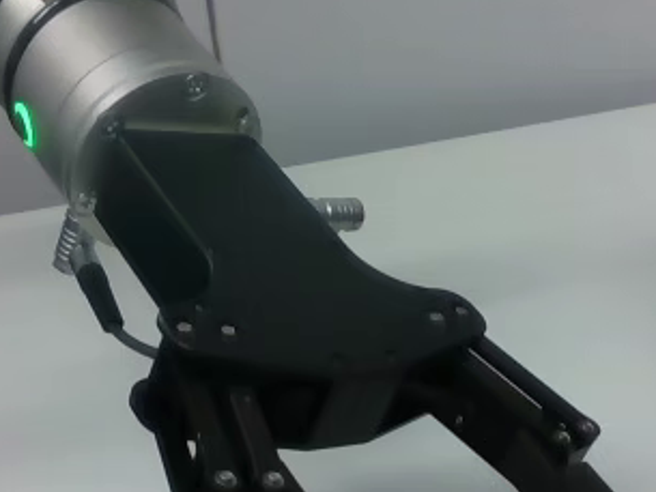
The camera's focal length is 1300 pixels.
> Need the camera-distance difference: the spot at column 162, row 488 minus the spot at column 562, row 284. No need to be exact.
-0.11 m
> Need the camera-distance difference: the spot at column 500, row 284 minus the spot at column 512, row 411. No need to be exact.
0.27 m
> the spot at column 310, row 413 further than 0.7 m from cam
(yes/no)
No
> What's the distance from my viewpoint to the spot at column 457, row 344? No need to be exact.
0.33 m
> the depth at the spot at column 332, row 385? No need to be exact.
0.31 m
